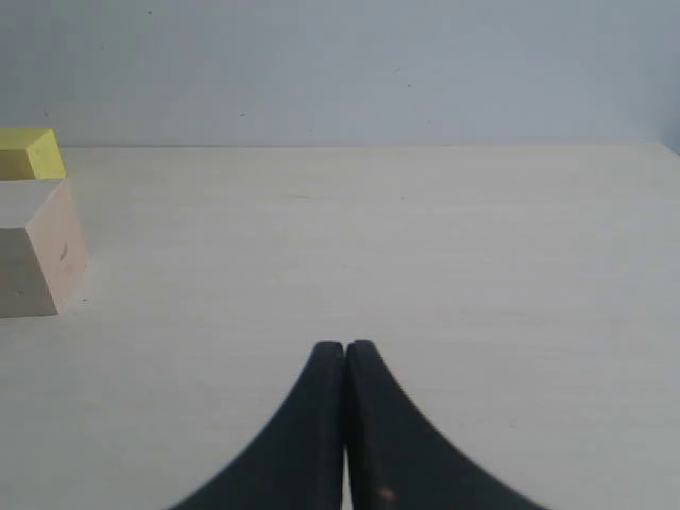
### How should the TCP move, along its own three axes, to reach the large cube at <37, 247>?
Left 21.5 centimetres, down 6.7 centimetres and forward 25.5 centimetres.

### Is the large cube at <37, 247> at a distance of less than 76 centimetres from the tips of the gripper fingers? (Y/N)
Y.

